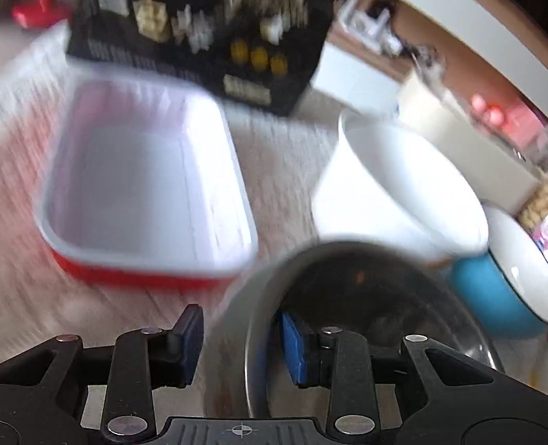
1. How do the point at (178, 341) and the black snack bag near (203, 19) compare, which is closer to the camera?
the point at (178, 341)
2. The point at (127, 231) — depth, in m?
~0.217 m
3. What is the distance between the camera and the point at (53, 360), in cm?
~7.4 cm
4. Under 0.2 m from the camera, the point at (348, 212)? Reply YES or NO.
NO
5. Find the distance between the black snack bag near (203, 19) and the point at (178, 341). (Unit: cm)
~30.3 cm
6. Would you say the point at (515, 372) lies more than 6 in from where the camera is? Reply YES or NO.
YES
